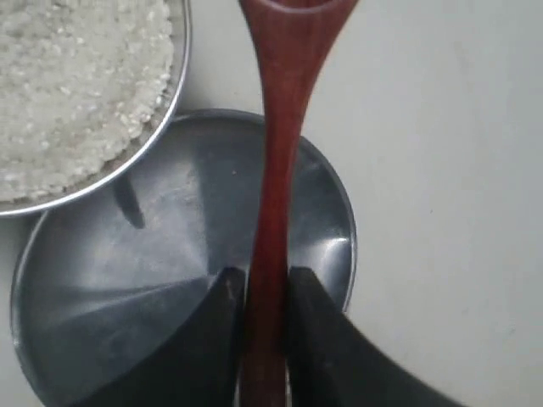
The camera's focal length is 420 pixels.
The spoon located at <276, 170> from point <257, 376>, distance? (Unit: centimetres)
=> 5
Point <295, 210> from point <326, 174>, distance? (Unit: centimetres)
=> 3
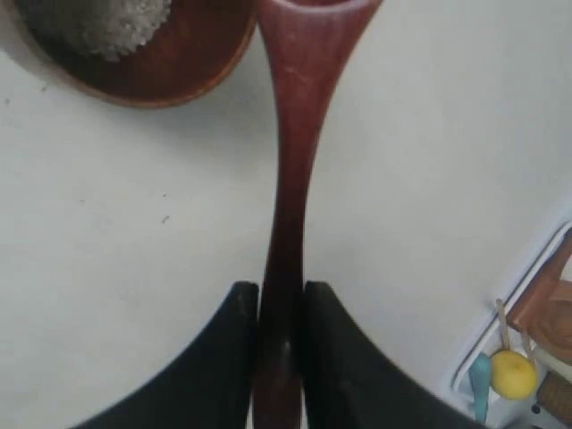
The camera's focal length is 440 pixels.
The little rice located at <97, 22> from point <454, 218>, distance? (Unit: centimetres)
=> 35
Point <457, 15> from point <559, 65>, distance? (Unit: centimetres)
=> 18
